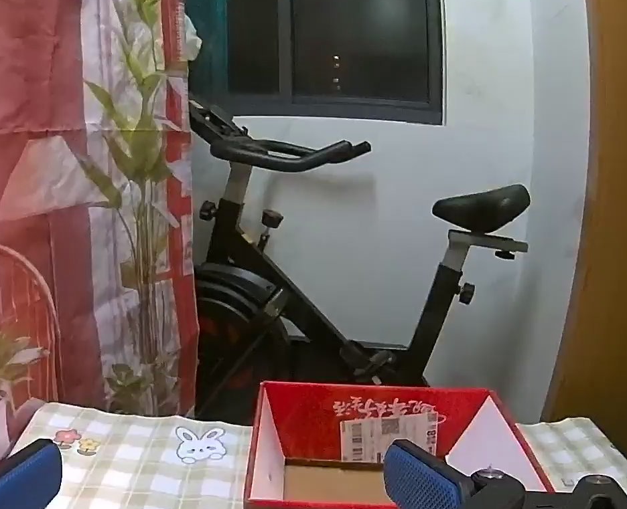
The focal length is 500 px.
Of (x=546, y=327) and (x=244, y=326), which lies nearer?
(x=546, y=327)

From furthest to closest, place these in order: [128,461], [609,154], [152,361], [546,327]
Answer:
[546,327]
[152,361]
[609,154]
[128,461]

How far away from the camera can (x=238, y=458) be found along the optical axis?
0.648 meters

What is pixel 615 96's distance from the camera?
2.501ft

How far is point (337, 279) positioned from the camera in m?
1.572

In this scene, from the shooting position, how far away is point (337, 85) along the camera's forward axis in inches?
62.63

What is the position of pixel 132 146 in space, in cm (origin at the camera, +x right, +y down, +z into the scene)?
(-35.2, -22.4, 94.2)

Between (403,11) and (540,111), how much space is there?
54.7cm

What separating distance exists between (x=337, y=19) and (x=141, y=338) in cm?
119.5

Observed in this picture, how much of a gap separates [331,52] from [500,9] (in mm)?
574

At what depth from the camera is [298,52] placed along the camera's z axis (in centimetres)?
159.5

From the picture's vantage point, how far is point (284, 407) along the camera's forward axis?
0.614 meters

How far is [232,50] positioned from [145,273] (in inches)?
40.27

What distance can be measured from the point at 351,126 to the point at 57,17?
960 mm

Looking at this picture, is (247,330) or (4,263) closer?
(4,263)

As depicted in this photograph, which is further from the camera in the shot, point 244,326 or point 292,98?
point 292,98

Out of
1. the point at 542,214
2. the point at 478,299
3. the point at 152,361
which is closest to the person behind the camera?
the point at 152,361

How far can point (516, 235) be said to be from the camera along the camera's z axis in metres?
1.433

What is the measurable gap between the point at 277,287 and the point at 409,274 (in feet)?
1.451

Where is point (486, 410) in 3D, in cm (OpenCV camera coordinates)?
(23.2, 19.3, 60.6)

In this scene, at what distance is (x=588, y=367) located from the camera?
2.847ft

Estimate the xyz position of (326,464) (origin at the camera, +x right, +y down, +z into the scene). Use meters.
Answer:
(0.024, 0.277, 0.629)

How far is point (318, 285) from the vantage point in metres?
1.584
